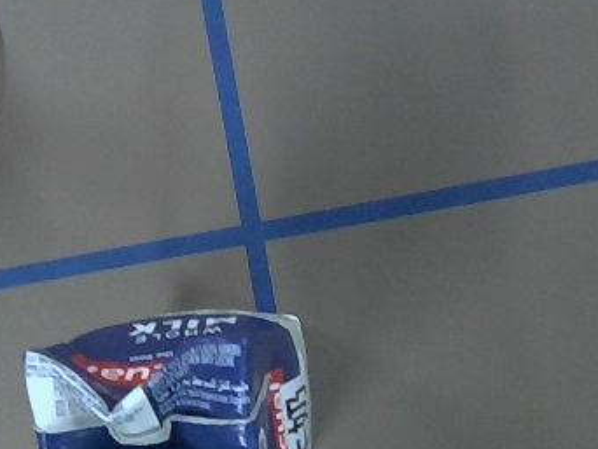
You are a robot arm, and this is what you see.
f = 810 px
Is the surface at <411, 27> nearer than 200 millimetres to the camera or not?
No
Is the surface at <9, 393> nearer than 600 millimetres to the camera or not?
Yes
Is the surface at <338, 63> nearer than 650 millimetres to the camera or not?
Yes
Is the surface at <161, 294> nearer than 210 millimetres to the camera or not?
No
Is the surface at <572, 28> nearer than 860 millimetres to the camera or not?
Yes
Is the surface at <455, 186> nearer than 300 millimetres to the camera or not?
No
